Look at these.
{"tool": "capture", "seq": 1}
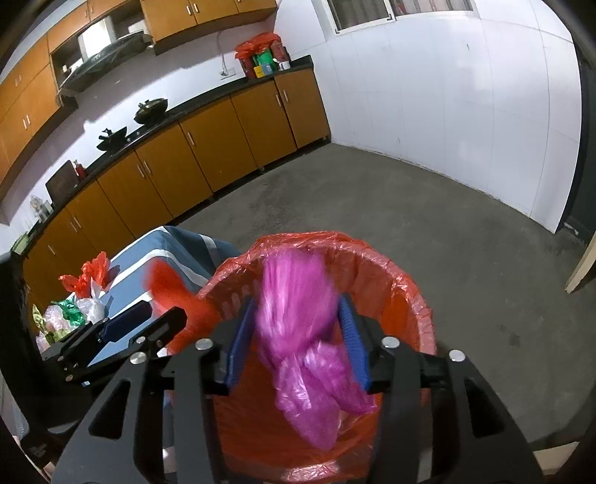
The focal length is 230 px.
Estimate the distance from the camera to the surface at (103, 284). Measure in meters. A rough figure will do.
0.4 meters

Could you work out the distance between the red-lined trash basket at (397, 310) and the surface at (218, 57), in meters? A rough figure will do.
2.4 meters

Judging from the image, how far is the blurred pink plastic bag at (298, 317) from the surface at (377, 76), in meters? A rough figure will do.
1.6 meters

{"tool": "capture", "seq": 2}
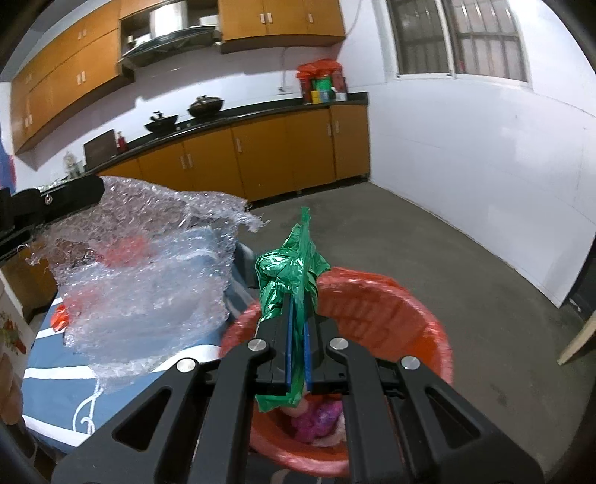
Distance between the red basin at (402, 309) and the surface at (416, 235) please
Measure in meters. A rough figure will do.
1.1 meters

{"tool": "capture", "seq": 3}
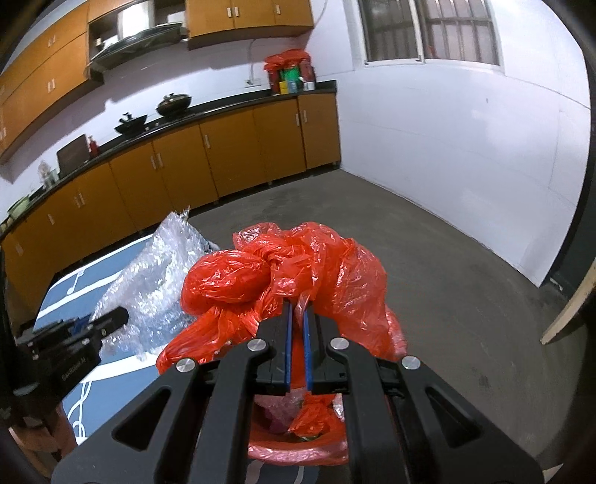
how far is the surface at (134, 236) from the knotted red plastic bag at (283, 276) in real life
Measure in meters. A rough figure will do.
2.0 meters

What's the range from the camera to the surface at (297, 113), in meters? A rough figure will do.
1.7 meters

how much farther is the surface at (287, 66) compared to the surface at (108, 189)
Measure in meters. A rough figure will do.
0.4 meters

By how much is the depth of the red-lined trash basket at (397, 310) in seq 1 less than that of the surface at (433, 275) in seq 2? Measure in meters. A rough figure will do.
0.8 meters

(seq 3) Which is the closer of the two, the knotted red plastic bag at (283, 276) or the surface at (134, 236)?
the knotted red plastic bag at (283, 276)

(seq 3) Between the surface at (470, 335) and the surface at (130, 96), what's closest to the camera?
the surface at (470, 335)

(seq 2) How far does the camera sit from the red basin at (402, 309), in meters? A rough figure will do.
0.3 meters

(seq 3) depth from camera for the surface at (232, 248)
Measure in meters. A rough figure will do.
1.3 meters

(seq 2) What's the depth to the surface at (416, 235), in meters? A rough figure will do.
1.3 meters

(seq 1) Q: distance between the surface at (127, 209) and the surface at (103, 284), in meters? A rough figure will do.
1.3 meters

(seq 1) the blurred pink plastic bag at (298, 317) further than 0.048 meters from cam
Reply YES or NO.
YES

